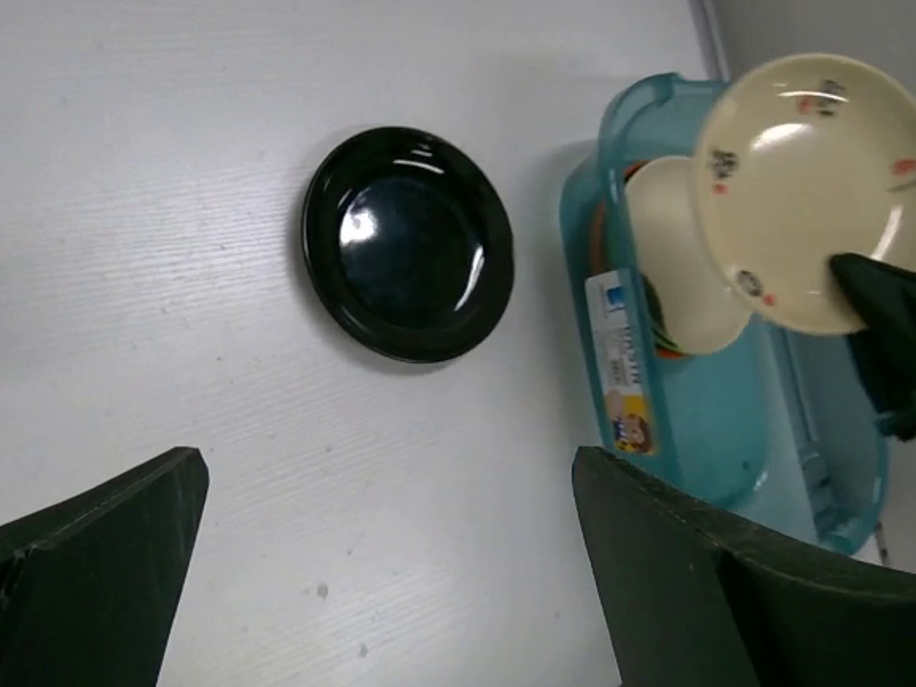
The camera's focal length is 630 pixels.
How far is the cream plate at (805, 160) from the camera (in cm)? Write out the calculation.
True size: about 14.6 cm
Opposite edges: (803, 56), (803, 332)
Apparent size = 332 - 56 = 276 px
Depth = focal length * true size / apparent size = 630 * 14.6 / 276 = 33.3 cm
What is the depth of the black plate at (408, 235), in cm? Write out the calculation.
True size: about 14.5 cm
Opposite edges: (407, 129), (407, 359)
Apparent size = 359 - 129 = 230 px
Depth = focal length * true size / apparent size = 630 * 14.5 / 230 = 39.7 cm
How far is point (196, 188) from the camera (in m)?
0.346
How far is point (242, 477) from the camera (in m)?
0.348
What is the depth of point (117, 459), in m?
0.319
